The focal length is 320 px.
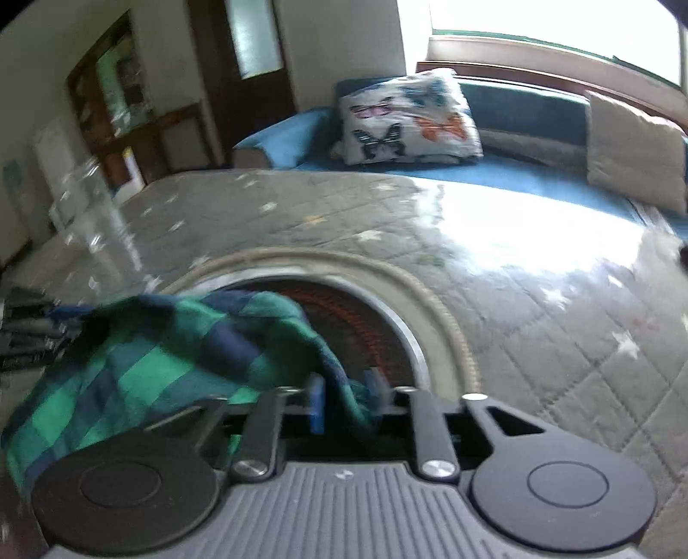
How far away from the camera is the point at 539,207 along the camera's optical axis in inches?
12.28

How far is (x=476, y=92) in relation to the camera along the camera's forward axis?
122.7cm

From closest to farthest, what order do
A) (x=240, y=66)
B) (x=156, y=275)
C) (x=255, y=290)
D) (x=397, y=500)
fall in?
1. (x=397, y=500)
2. (x=255, y=290)
3. (x=156, y=275)
4. (x=240, y=66)

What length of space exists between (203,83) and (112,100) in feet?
8.77

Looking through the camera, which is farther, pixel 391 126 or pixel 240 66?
pixel 240 66

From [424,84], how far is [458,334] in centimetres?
146.4

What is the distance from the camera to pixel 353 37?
1386 millimetres

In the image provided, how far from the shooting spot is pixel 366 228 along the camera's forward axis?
0.32 meters

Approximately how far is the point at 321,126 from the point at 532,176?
1087 millimetres

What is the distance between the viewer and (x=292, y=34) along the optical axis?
1.48m

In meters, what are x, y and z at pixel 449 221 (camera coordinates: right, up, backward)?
(0.107, 0.079, -0.307)

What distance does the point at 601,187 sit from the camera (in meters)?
1.04

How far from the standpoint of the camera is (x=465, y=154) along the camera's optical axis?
122.1 centimetres

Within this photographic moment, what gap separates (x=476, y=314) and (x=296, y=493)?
19.6 centimetres

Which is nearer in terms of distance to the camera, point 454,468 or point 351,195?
point 454,468

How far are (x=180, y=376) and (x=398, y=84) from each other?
1577 mm

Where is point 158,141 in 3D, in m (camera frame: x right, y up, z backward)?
(-1.834, 1.551, -2.476)

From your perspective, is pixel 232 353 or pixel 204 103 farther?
pixel 204 103

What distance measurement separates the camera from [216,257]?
12.60 inches

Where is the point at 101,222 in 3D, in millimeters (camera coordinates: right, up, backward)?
(-393, 123, -397)

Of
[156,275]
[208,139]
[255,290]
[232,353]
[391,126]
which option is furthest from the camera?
[208,139]

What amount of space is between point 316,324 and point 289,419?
0.482 ft

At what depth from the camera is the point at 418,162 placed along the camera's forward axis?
4.241ft
